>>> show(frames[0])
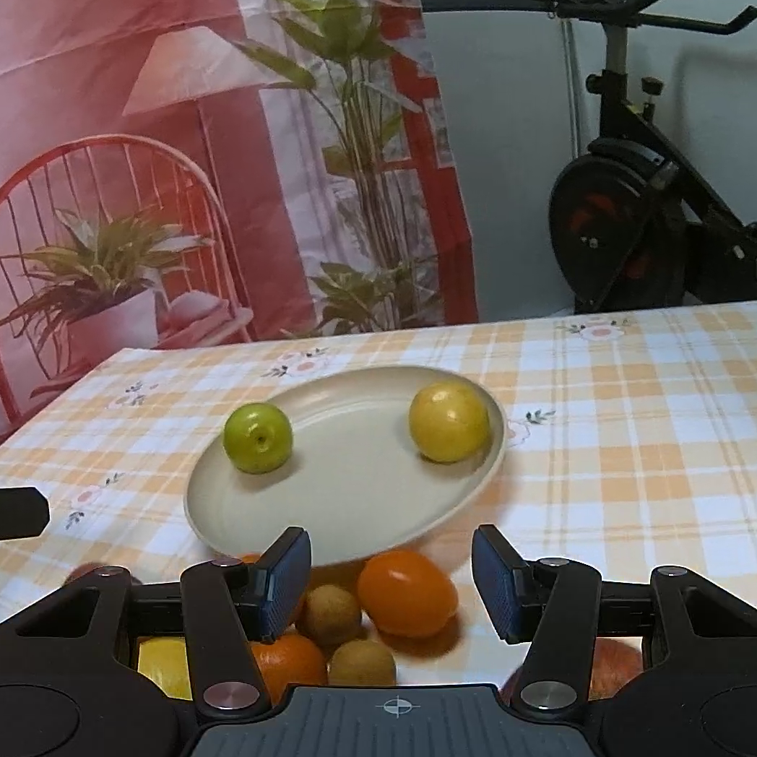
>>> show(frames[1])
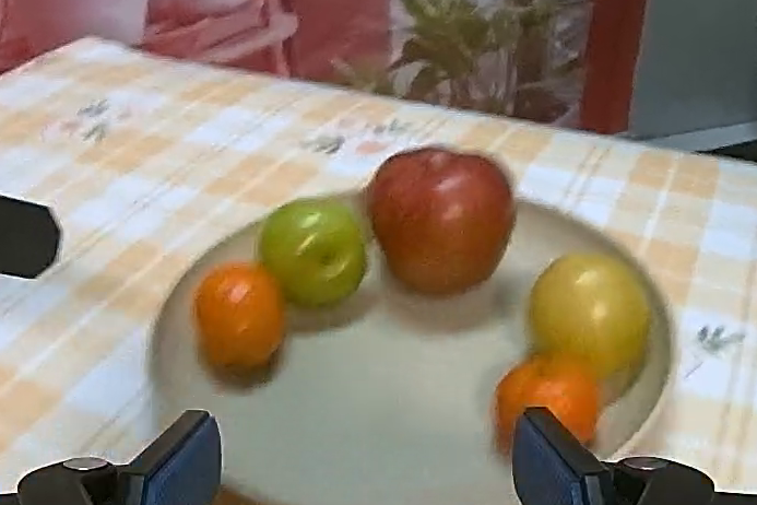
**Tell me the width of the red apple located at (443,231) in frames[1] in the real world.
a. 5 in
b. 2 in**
b. 2 in

